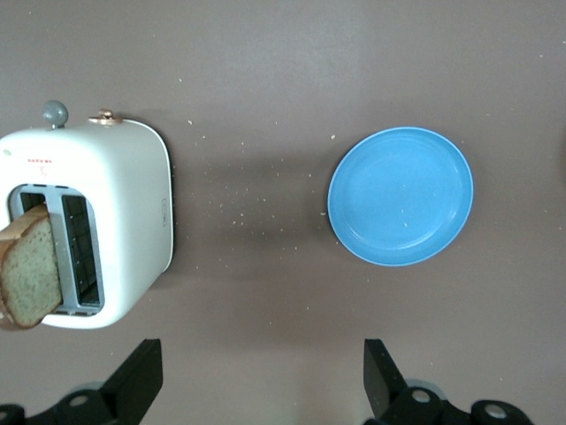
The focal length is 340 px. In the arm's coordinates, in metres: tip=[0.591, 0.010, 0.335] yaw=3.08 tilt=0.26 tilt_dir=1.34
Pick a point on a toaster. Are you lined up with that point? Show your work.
Toaster: at (99, 173)
Spot straight below the gripper: (289, 176)
Error right in the image ≈ -0.178 m
Error up in the image ≈ 0.044 m
Image right, in the arm's axes = (cos(yaw), sin(yaw)) = (cos(3.08), sin(3.08)) = (-0.998, 0.062)
Image up, in the arm's axes = (-sin(yaw), cos(yaw)) = (-0.062, -0.998)
Move = error right × image right + error up × image up = -0.178 × (-0.998, 0.062) + 0.044 × (-0.062, -0.998) = (0.175, -0.055) m
Goal = tip + move = (0.591, 0.010) + (0.175, -0.055) = (0.766, -0.045) m
Length of the move = √(0.175² + (-0.055)²) = 0.183 m
Lined up (within 0.02 m)? 0.183 ≥ 0.02, so no
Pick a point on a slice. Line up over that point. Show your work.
Slice: at (30, 287)
Spot straight below the gripper: (289, 176)
Error right in the image ≈ -0.246 m
Error up in the image ≈ -0.059 m
Image right, in the arm's axes = (cos(yaw), sin(yaw)) = (cos(3.08), sin(3.08)) = (-0.998, 0.062)
Image up, in the arm's axes = (-sin(yaw), cos(yaw)) = (-0.062, -0.998)
Move = error right × image right + error up × image up = -0.246 × (-0.998, 0.062) + (-0.059) × (-0.062, -0.998) = (0.249, 0.044) m
Goal = tip + move = (0.591, 0.010) + (0.249, 0.044) = (0.840, 0.054) m
Length of the move = √(0.249² + 0.044²) = 0.253 m
Lined up to begin with (within 0.02 m)? 0.253 ≥ 0.02, so no
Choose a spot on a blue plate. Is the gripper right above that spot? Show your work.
Blue plate: at (401, 190)
Spot straight below the gripper: (289, 176)
Error right in the image ≈ 0.160 m
Error up in the image ≈ -0.020 m
Image right, in the arm's axes = (cos(yaw), sin(yaw)) = (cos(3.08), sin(3.08)) = (-0.998, 0.062)
Image up, in the arm's axes = (-sin(yaw), cos(yaw)) = (-0.062, -0.998)
Move = error right × image right + error up × image up = 0.160 × (-0.998, 0.062) + (-0.020) × (-0.062, -0.998) = (-0.158, 0.030) m
Goal = tip + move = (0.591, 0.010) + (-0.158, 0.030) = (0.433, 0.040) m
Length of the move = √((-0.158)² + 0.030²) = 0.161 m
Lined up (within 0.02 m)? 0.161 ≥ 0.02, so no
